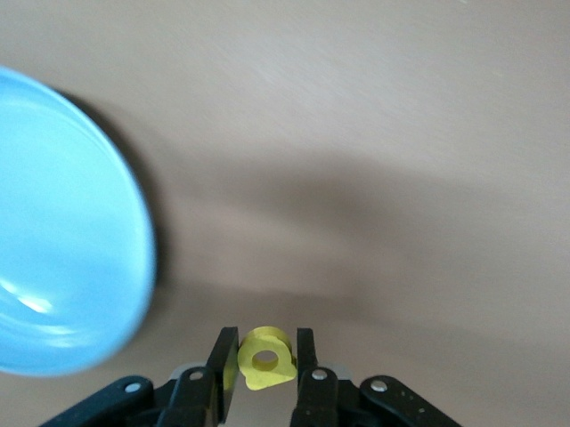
> What is the depth value of the blue plate @ (62, 231)?
A. 13.0 centimeters
B. 22.9 centimeters
B
> 50 centimeters — is pixel (506, 263) closer than that to the camera?
A. Yes
B. No
A
> Is it more than 20 centimeters from the camera to pixel (142, 378)?
A. Yes
B. No
B
> Depth of pixel (293, 253) from the viewer?
A. 11.0 centimeters
B. 91.5 centimeters
C. 22.3 centimeters
D. 45.2 centimeters
C
> Next, the distance between the blue plate @ (62, 231) and pixel (41, 260).
A. 1.7 centimeters
B. 2.9 centimeters
B
> Give an estimate of the distance between pixel (293, 253) and pixel (56, 57).
A. 36.4 centimeters
B. 18.9 centimeters
B
> How far is pixel (116, 295) away from pixel (207, 312)?
A. 6.2 centimeters
B. 44.1 centimeters
C. 23.0 centimeters
D. 12.0 centimeters
A
> depth from camera for pixel (56, 57)
A. 20.9 centimeters
B. 45.7 centimeters
C. 100.1 centimeters
A
